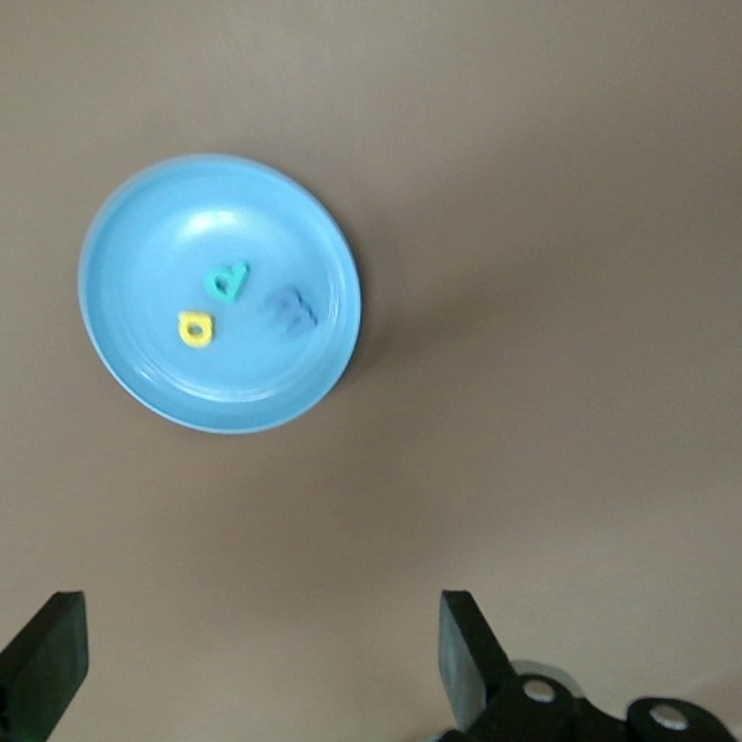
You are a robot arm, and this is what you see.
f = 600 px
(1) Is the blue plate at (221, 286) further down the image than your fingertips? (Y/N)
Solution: N.
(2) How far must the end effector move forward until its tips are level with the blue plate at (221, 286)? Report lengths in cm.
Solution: 28.0
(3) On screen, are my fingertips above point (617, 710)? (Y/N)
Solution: Y.
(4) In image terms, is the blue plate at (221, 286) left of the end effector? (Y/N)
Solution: Y.
